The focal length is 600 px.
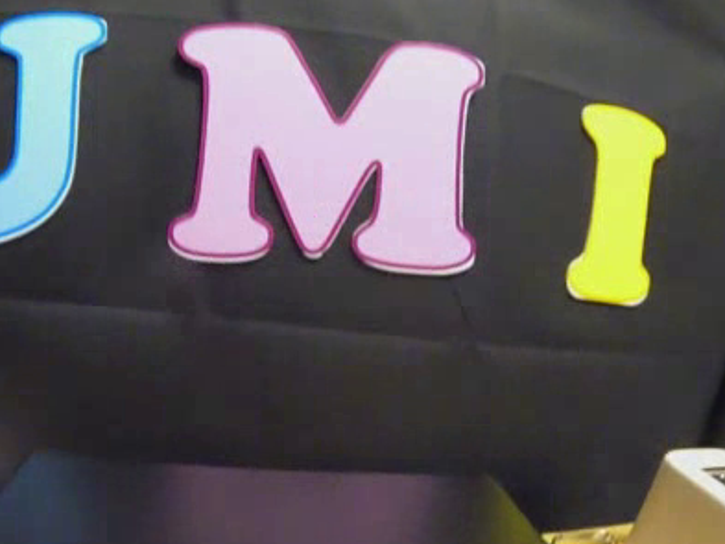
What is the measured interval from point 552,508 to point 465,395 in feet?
0.880

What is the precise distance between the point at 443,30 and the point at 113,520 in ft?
2.338

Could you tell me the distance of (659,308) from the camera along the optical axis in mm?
822

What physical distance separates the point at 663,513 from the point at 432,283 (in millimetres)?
399

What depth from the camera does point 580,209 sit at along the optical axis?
773 mm

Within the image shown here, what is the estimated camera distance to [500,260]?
2.442 ft

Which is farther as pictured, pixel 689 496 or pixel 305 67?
pixel 305 67

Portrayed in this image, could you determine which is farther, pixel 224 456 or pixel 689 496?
pixel 224 456

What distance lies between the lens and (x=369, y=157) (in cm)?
69.3

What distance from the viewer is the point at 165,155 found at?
25.12 inches

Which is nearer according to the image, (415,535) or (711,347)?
(415,535)

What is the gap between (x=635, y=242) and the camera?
2.632ft

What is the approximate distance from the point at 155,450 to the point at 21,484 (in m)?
0.392

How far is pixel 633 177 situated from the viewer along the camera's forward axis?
796mm

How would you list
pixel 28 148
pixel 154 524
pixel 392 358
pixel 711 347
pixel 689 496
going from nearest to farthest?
pixel 154 524 → pixel 689 496 → pixel 28 148 → pixel 392 358 → pixel 711 347

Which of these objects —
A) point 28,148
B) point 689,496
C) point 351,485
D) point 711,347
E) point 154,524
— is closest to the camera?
point 154,524

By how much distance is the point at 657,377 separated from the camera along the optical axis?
2.730ft

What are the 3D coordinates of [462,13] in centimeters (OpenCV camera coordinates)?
(14.8, -38.4, 71.9)

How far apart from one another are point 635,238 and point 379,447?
19.13 inches

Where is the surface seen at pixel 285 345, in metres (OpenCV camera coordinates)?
(-0.088, 0.096, 0.683)

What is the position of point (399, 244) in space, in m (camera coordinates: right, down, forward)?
(0.044, -0.038, 0.708)

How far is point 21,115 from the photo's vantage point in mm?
592

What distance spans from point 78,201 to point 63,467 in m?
0.406
